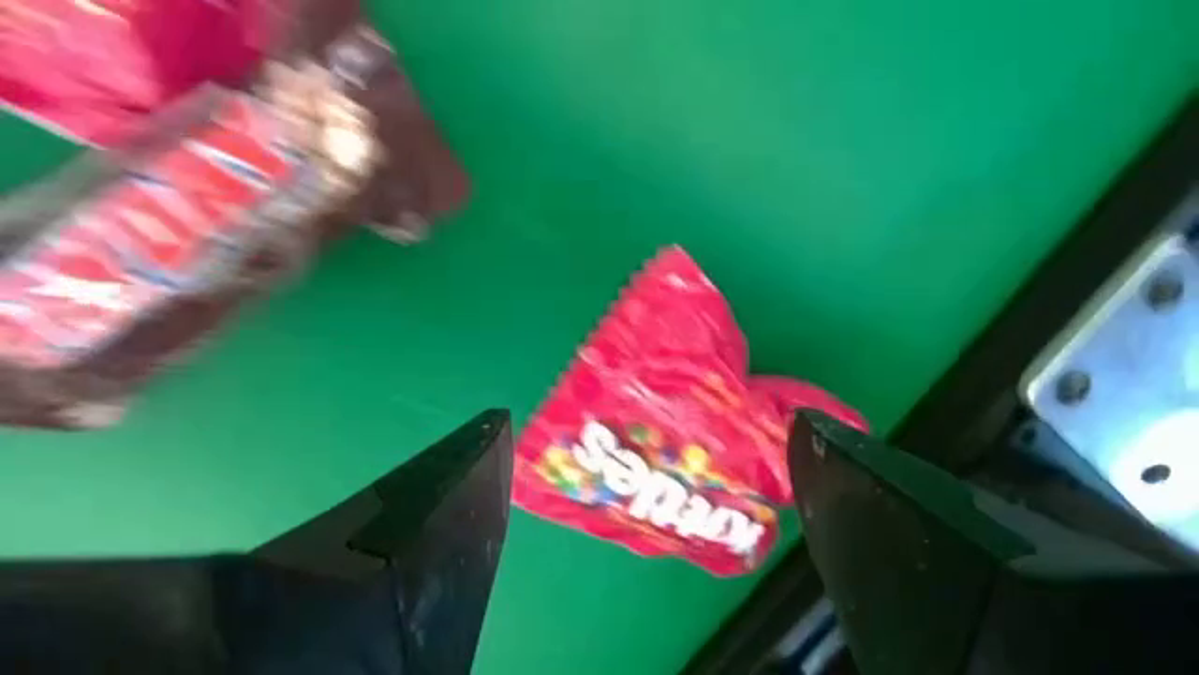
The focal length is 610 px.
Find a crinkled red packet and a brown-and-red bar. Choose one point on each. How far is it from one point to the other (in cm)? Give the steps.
Crinkled red packet: pixel (656, 447), depth ≈ 14.1 cm
Brown-and-red bar: pixel (208, 188), depth ≈ 9.8 cm
Difference in the image plane ≈ 9.2 cm
Depth difference = 14.1 - 9.8 = 4.3 cm
Total distance = √(difference in the image plane² + depth difference²) = √(9.2² + 4.3²) = 10.2 cm
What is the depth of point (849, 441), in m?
0.089
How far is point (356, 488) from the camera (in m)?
0.143
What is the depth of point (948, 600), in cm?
6.6
